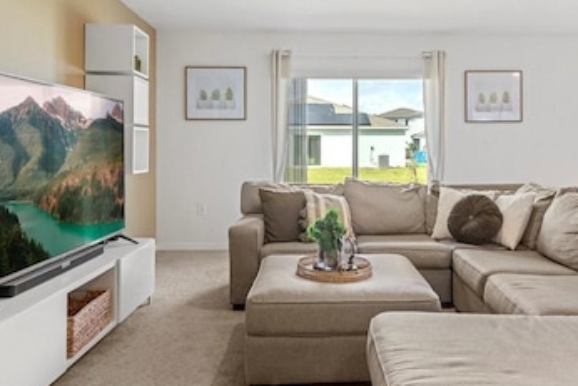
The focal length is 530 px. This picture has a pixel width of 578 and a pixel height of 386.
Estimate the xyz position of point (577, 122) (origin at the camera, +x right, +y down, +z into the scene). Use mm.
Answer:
(3203, -779, 5651)

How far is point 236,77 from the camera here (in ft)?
18.7

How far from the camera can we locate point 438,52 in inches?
218

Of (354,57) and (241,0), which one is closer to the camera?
(241,0)

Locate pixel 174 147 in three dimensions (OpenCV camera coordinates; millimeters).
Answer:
(-1201, -495, 5790)

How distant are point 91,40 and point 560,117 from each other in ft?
15.7

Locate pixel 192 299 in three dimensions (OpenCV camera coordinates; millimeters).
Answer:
(-673, 753, 3963)

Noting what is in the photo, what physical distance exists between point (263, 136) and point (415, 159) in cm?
168

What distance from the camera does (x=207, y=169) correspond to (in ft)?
19.0

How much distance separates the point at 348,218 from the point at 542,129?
297 cm

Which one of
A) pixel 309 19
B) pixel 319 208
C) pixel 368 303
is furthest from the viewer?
pixel 309 19

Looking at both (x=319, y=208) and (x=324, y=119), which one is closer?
(x=319, y=208)

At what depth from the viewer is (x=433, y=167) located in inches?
222

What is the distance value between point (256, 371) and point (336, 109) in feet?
12.5

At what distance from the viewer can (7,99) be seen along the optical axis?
2458mm

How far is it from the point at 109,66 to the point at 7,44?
1084mm

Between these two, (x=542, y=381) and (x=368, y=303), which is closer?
(x=542, y=381)

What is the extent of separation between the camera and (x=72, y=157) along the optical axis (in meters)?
3.05

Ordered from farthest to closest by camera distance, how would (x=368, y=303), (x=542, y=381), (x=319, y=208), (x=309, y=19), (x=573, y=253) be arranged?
(x=309, y=19)
(x=319, y=208)
(x=573, y=253)
(x=368, y=303)
(x=542, y=381)

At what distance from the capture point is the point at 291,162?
5.74 metres

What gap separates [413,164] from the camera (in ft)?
19.0

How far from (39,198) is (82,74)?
157 centimetres

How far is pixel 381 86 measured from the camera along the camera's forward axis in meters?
5.73
